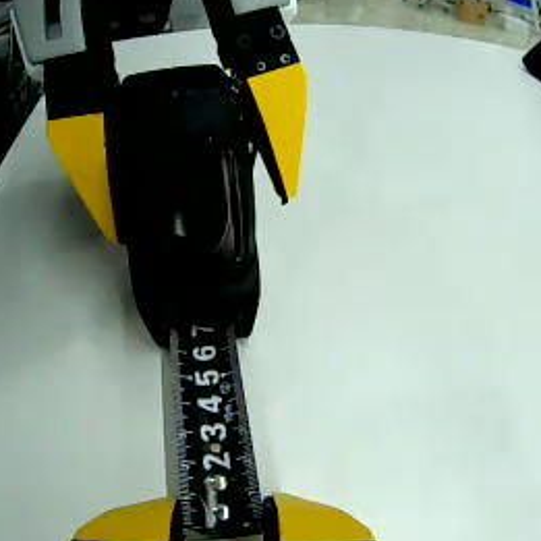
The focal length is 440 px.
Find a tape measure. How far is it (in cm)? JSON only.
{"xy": [216, 486], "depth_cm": 11.8}
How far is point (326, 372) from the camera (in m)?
0.16
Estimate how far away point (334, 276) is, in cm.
19.0
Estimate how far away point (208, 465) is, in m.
0.12
